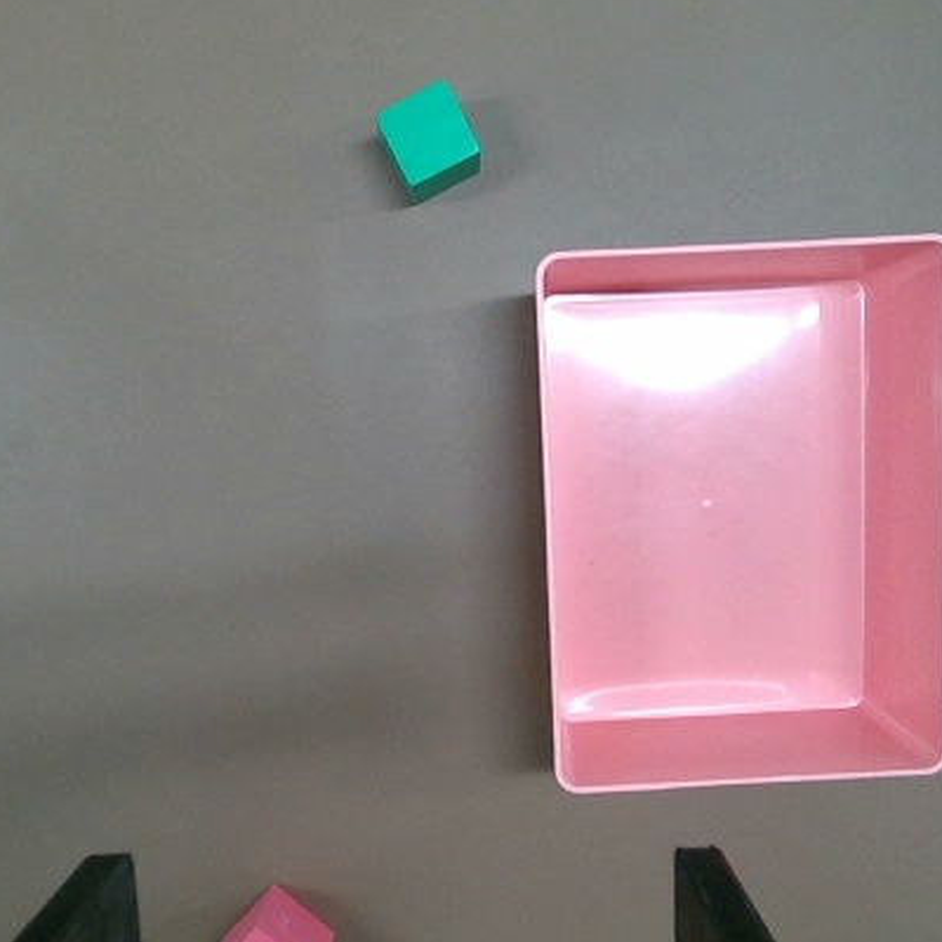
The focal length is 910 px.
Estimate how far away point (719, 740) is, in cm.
61.1
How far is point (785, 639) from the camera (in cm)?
64.3
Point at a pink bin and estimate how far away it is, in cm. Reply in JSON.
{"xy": [747, 399], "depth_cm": 61.9}
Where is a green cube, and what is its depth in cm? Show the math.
Location: (427, 133)
Edges: (408, 96), (452, 185)
Size in pixels = sqrt((452 - 408)**2 + (185 - 96)**2) = 99 px
Physical size ~ 5.8 cm
Depth = focal length * physical size / size in pixels = 910 * 5.8 / 99 = 53.3 cm
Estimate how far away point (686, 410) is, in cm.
62.0
